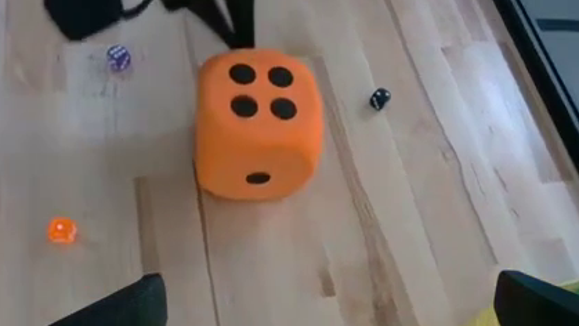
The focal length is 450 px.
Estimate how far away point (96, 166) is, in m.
0.326
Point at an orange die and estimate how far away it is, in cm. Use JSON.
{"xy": [261, 112], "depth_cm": 26.2}
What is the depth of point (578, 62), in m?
1.885
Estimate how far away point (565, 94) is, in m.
0.451
